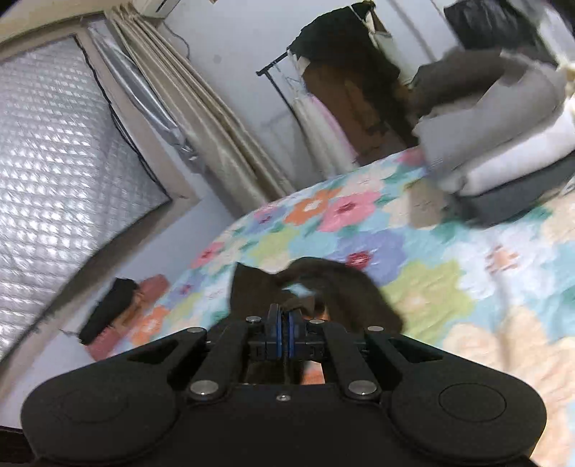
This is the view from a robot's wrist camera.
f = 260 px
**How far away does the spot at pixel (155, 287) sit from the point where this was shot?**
92 centimeters or so.

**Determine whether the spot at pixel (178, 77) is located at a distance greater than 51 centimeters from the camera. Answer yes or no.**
Yes.

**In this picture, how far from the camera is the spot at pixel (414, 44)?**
Its depth is about 83 centimeters.

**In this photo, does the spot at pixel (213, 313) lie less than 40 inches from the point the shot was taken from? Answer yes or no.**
Yes.

